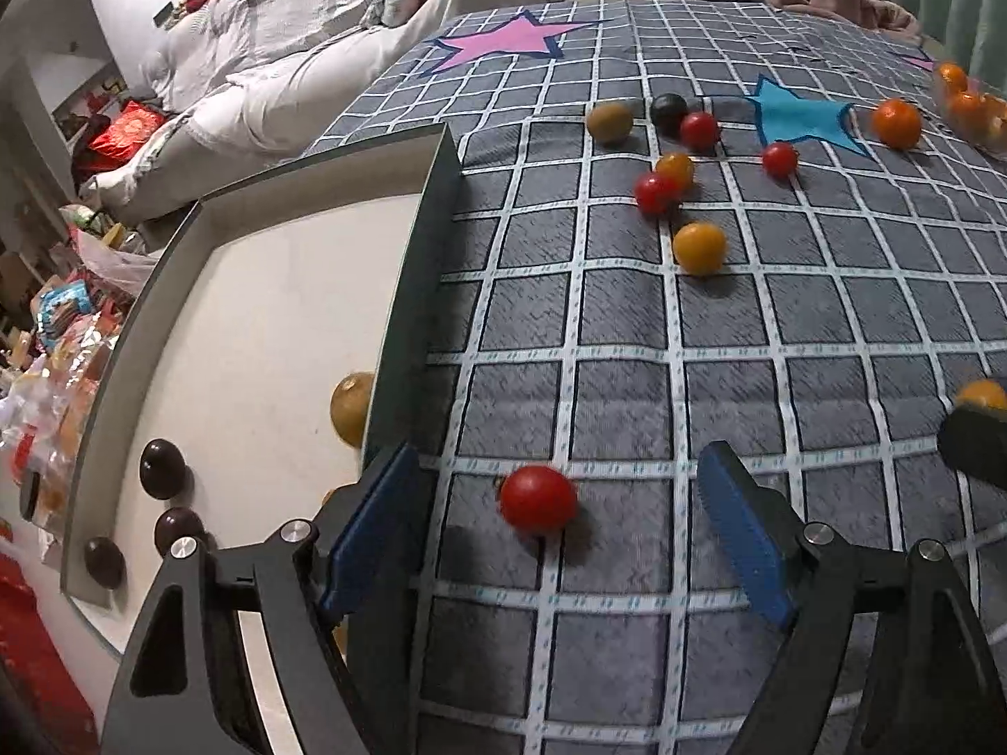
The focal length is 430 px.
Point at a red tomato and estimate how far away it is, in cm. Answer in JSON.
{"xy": [537, 499], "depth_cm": 11.1}
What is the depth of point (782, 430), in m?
0.129
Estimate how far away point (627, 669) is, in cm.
9.3
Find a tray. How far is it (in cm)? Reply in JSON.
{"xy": [428, 245], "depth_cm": 17.8}
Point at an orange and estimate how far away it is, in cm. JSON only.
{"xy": [896, 122], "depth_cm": 20.0}
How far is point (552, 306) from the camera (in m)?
0.171
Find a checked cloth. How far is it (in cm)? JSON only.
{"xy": [762, 308], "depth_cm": 15.8}
